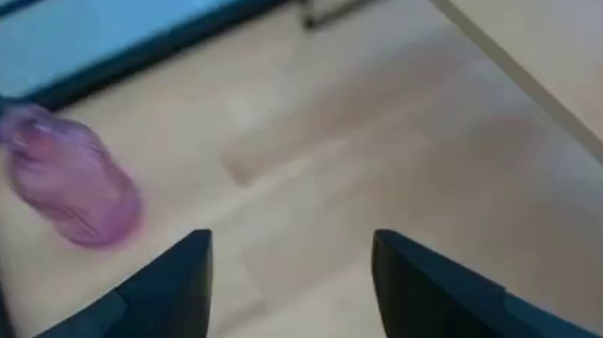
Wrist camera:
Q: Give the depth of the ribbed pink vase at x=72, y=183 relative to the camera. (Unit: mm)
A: It's roughly 290 mm from the lens.
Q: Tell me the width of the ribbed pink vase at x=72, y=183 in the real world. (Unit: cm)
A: It's about 5.6 cm across.
